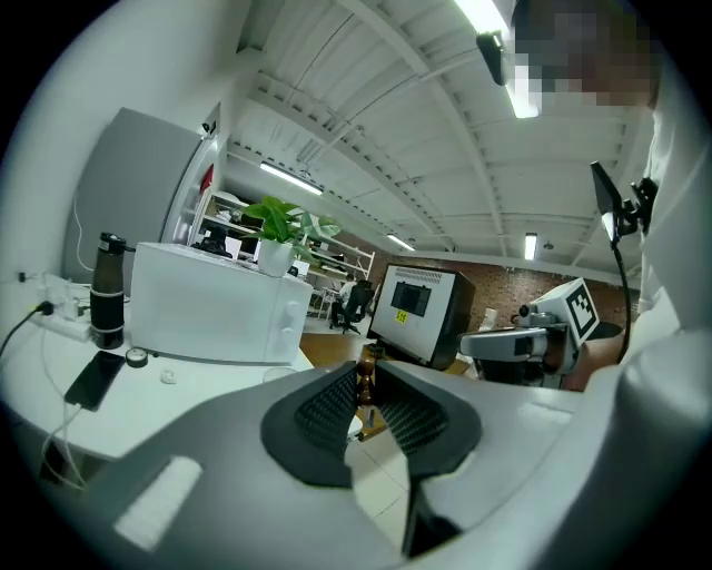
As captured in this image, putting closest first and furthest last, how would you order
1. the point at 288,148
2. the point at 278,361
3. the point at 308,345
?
1. the point at 278,361
2. the point at 308,345
3. the point at 288,148

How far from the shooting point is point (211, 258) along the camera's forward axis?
331 millimetres

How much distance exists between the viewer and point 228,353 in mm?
346

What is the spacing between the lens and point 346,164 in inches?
98.19

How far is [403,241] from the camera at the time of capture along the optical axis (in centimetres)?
471.6

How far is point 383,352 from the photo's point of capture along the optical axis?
75.9cm

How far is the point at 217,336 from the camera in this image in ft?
1.069

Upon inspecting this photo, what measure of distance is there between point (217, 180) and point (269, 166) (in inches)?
50.69

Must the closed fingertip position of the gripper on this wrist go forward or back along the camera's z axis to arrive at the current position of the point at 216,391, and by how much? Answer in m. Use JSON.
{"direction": "forward", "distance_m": 0.144}

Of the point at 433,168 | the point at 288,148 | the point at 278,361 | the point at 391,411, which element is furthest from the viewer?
the point at 288,148

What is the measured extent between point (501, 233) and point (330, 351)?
3.915m

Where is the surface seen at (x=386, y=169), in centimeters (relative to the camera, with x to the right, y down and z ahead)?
(45.0, -187.6, 243.3)

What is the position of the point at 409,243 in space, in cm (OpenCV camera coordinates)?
(154.7, -123.6, 492.4)

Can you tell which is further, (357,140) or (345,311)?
(345,311)

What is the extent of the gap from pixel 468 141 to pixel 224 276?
86.61 inches

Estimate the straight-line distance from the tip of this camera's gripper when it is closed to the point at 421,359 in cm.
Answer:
71.5

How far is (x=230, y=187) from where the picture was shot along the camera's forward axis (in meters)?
2.978

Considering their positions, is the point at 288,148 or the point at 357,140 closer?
the point at 357,140

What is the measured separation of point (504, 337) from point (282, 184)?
14.514 feet

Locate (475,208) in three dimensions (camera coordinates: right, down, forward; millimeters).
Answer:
(2192, -1415, 2640)

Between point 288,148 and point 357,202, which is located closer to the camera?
point 288,148

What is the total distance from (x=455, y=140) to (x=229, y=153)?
3715mm

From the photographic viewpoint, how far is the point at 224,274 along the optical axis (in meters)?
0.321

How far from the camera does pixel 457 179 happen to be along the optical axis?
83.13 inches

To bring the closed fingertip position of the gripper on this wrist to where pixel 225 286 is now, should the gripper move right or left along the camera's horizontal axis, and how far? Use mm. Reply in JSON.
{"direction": "left", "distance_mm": 316}

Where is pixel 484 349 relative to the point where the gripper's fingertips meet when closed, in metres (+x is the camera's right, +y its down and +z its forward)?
(0.135, 0.021, 0.048)

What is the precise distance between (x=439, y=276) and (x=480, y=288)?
13.881ft
